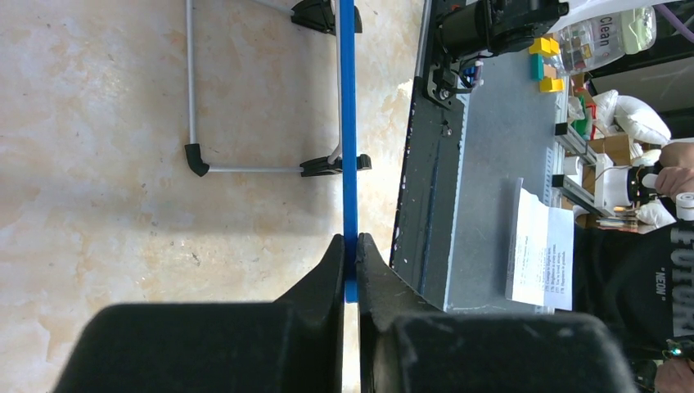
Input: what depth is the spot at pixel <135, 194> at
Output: Depth: 245 millimeters.
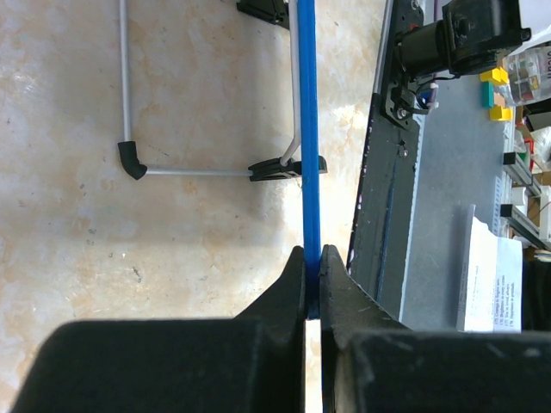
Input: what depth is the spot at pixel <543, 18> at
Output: Depth: 363 millimeters.
